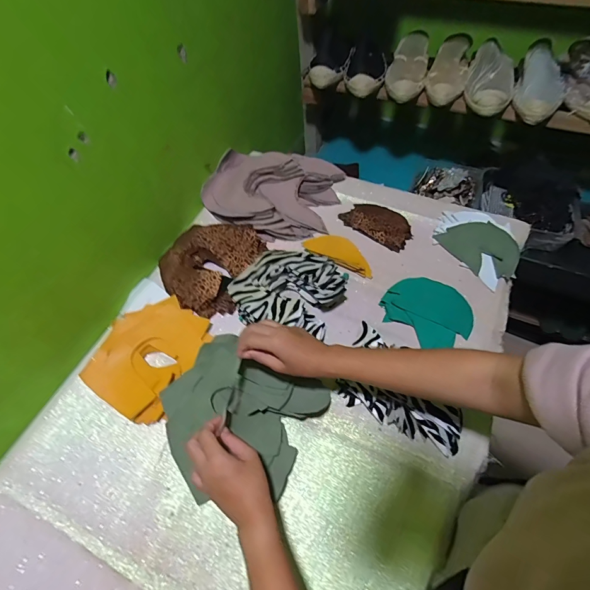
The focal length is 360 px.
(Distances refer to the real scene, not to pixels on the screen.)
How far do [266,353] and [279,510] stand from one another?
21.0 centimetres

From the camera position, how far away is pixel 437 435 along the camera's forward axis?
1.639ft

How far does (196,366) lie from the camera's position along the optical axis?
20.96 inches

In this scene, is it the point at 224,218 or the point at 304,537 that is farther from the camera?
the point at 224,218

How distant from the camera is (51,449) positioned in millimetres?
536

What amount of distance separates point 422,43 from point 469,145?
1.459ft

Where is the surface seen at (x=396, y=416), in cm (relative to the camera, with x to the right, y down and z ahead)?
(14.4, 17.4, 50.9)

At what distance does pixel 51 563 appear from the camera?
456mm

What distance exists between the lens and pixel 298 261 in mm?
614

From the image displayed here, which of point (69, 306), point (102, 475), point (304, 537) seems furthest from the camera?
point (69, 306)

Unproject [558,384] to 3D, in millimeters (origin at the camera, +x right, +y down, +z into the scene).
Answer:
(213, 72, 288)

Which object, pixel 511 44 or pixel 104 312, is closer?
pixel 104 312

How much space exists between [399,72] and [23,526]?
1.005 meters

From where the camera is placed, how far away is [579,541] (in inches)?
8.12

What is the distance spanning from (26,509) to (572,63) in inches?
47.69

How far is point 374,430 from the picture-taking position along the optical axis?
520 mm

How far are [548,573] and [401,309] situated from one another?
16.32 inches

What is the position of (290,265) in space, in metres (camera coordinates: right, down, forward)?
(-0.007, -0.050, 0.613)

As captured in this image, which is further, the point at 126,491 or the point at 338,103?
the point at 338,103

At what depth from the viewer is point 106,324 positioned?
2.037 ft

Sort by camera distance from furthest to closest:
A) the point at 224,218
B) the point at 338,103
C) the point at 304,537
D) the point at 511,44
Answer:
the point at 338,103, the point at 511,44, the point at 224,218, the point at 304,537

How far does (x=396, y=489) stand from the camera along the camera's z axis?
474mm

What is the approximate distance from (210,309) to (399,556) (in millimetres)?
448
